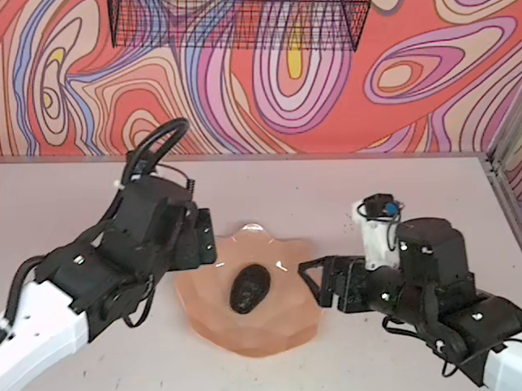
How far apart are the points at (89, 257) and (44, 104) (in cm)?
69.6
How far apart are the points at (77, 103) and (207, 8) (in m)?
0.321
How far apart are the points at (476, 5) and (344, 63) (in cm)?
23.9
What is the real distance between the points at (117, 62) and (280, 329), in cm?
56.8
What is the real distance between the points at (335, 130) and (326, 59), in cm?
17.5
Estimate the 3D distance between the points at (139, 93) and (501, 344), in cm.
80.5
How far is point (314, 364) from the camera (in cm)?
94.5
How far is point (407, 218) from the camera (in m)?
1.149
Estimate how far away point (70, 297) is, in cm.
51.5
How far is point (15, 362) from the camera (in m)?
0.475
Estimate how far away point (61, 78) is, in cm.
113.3
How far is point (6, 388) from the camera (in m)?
0.479
